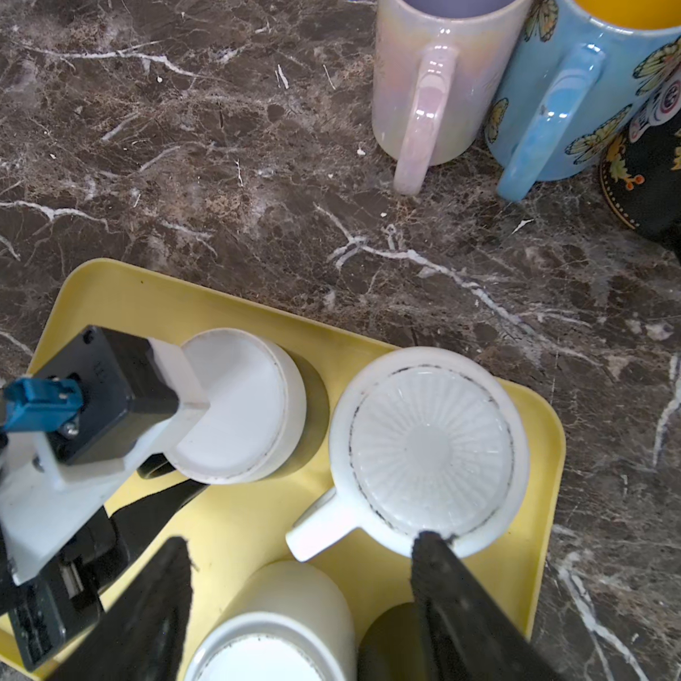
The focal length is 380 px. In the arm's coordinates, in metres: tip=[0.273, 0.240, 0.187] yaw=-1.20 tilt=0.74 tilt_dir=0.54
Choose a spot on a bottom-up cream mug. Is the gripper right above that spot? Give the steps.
Bottom-up cream mug: pixel (429, 452)
Spot straight below the gripper: (328, 499)
Gap right in the picture: about 0.048 m
Gap up in the picture: about 0.021 m
Picture right, in the arm's axes = (cos(yaw), sin(yaw)) = (cos(-1.20), sin(-1.20)) = (0.362, -0.932)
Picture up, in the arm's axes = (-sin(yaw), cos(yaw)) = (0.932, 0.362)
Move = gap right * picture right + gap up * picture up = 0.048 * (0.362, -0.932) + 0.021 * (0.932, 0.362) = (0.037, -0.037) m
Target = tip + move = (0.273, 0.240) + (0.037, -0.037) = (0.310, 0.203) m
Length of the move = sqrt(0.037^2 + (-0.037)^2) = 0.052 m
Lined up (within 0.02 m)? 0.052 >= 0.02, so no
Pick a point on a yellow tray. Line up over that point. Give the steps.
Yellow tray: pixel (236, 521)
Spot straight below the gripper: (328, 499)
Gap right in the picture: about -0.070 m
Gap up in the picture: about -0.023 m
Picture right, in the arm's axes = (cos(yaw), sin(yaw)) = (cos(-1.20), sin(-1.20)) = (0.362, -0.932)
Picture up, in the arm's axes = (-sin(yaw), cos(yaw)) = (0.932, 0.362)
Move = gap right * picture right + gap up * picture up = -0.070 * (0.362, -0.932) + (-0.023) * (0.932, 0.362) = (-0.047, 0.057) m
Target = tip + move = (0.273, 0.240) + (-0.047, 0.057) = (0.226, 0.297) m
Length of the move = sqrt((-0.047)^2 + 0.057^2) = 0.074 m
Already lined up (within 0.02 m)? 0.074 >= 0.02, so no
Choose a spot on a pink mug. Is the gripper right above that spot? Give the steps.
Pink mug: pixel (445, 43)
Spot straight below the gripper: (328, 499)
Gap right in the picture: about 0.071 m
Gap up in the picture: about 0.217 m
Picture right, in the arm's axes = (cos(yaw), sin(yaw)) = (cos(-1.20), sin(-1.20)) = (0.362, -0.932)
Picture up, in the arm's axes = (-sin(yaw), cos(yaw)) = (0.932, 0.362)
Move = gap right * picture right + gap up * picture up = 0.071 * (0.362, -0.932) + 0.217 * (0.932, 0.362) = (0.228, 0.012) m
Target = tip + move = (0.273, 0.240) + (0.228, 0.012) = (0.501, 0.252) m
Length of the move = sqrt(0.228^2 + 0.012^2) = 0.228 m
Lined up (within 0.02 m)? 0.228 >= 0.02, so no
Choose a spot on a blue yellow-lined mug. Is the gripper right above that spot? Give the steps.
Blue yellow-lined mug: pixel (596, 55)
Spot straight below the gripper: (328, 499)
Gap right in the picture: about 0.141 m
Gap up in the picture: about 0.200 m
Picture right, in the arm's axes = (cos(yaw), sin(yaw)) = (cos(-1.20), sin(-1.20)) = (0.362, -0.932)
Picture up, in the arm's axes = (-sin(yaw), cos(yaw)) = (0.932, 0.362)
Move = gap right * picture right + gap up * picture up = 0.141 * (0.362, -0.932) + 0.200 * (0.932, 0.362) = (0.237, -0.059) m
Target = tip + move = (0.273, 0.240) + (0.237, -0.059) = (0.510, 0.181) m
Length of the move = sqrt(0.237^2 + (-0.059)^2) = 0.244 m
Lined up (within 0.02 m)? 0.244 >= 0.02, so no
